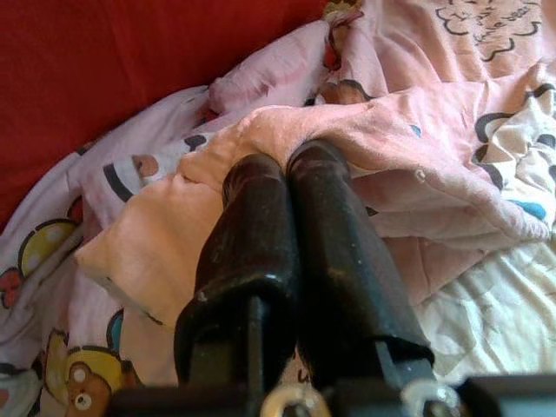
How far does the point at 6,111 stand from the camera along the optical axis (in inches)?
10.22

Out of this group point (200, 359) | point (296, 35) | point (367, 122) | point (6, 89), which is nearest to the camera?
point (200, 359)

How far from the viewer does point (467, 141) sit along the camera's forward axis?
33.3 cm

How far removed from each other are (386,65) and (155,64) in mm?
287

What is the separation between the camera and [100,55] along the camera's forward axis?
0.294 meters

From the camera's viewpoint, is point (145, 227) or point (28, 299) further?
point (28, 299)

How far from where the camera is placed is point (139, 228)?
0.116 meters

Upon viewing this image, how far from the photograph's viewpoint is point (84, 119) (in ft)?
1.115

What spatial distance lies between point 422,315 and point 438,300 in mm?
19

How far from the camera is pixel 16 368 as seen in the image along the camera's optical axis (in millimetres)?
327

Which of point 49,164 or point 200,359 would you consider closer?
point 200,359

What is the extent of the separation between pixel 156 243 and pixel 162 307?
0.021 m

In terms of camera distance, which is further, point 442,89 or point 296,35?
point 296,35

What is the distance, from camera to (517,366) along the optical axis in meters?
0.287

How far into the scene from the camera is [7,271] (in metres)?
0.314

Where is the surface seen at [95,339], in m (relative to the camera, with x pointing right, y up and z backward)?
(-0.143, -0.107, -0.275)

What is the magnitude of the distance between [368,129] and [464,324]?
0.831 feet

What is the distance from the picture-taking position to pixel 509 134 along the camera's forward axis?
1.077 ft

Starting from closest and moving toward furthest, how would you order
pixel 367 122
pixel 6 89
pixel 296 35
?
pixel 367 122 → pixel 6 89 → pixel 296 35

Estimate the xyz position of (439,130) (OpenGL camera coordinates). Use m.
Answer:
(0.158, 0.071, -0.332)

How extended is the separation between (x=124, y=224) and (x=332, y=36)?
1.542 ft

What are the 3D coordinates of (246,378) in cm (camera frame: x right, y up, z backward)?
(-0.6, -3.3, -6.5)

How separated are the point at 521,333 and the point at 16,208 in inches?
18.88
